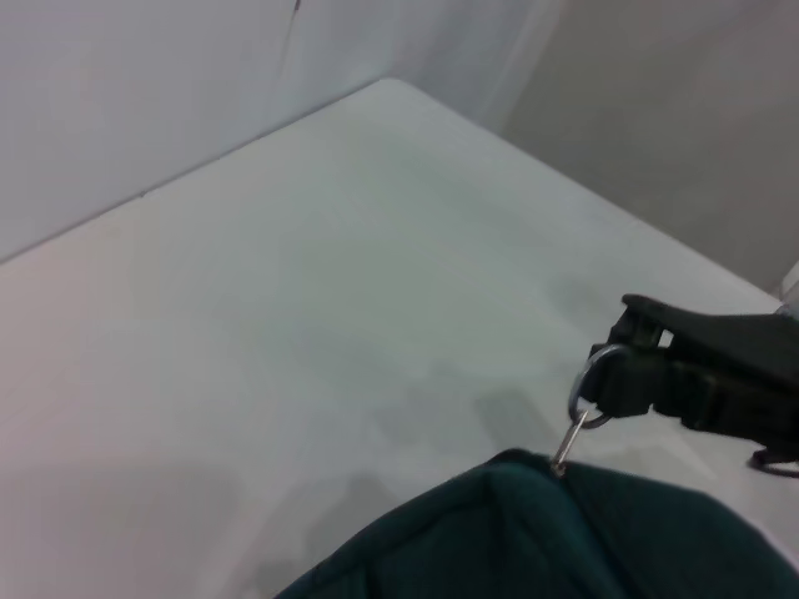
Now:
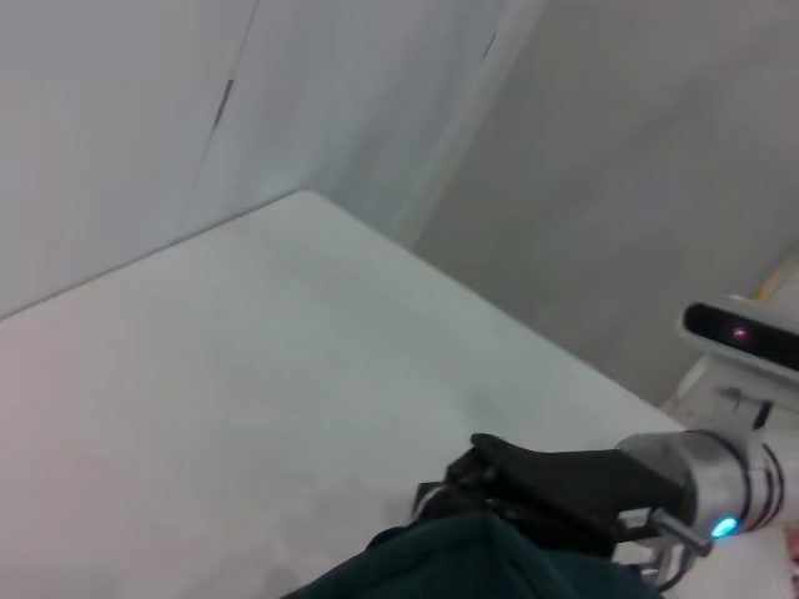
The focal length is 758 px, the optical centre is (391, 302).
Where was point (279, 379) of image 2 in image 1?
[373, 272]
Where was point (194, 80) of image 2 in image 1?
out of view
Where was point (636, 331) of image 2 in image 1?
[739, 221]
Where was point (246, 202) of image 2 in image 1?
[329, 91]
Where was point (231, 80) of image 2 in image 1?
out of view
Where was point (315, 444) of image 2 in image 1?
[414, 336]
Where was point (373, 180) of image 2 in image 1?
[458, 66]
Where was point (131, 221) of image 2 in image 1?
[217, 111]
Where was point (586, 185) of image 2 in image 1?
[686, 63]
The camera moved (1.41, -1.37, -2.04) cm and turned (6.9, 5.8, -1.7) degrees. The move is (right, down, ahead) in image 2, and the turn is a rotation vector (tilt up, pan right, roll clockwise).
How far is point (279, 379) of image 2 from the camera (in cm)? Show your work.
Same point in image 1: (373, 272)
Lens distortion: small
Corrected for the turn = (373, 272) rotated by (-6.9, -5.8, 1.7) degrees = (295, 362)
Disparity in y = 362 − 379 = -17 px
Pixels from centre = 362 − 302 = 60 px
Depth = (focal length × move down − pixels from centre × move ahead) ÷ disparity = (758 × (-1.37) − 60 × (-2.04)) ÷ (-17) = (-1038.46 − (-122.4)) ÷ (-17) = -916.06 ÷ (-17) = 53.9 cm
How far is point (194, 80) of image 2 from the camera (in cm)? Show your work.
Same point in image 1: out of view, so can't triangulate
Depth by eye ≈ 47.8 cm
